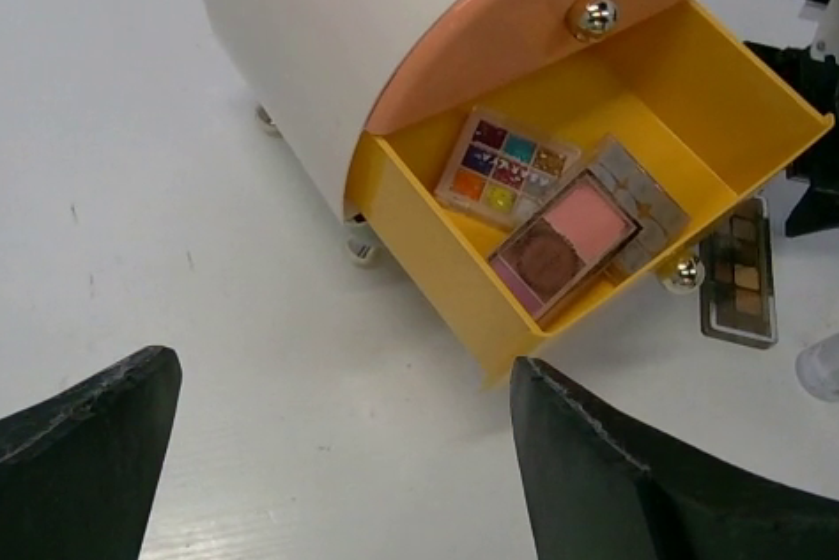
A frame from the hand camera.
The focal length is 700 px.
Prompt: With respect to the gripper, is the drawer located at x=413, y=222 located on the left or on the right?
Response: right

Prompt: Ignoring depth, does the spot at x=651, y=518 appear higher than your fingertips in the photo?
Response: no

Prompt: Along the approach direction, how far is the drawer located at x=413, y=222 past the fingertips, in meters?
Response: about 0.151 meters

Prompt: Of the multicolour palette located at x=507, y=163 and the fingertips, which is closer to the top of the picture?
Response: the multicolour palette located at x=507, y=163

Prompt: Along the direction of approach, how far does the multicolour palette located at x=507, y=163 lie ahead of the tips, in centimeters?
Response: about 22.7 centimeters

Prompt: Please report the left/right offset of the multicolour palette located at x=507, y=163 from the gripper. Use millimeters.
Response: 83 millimeters to the right

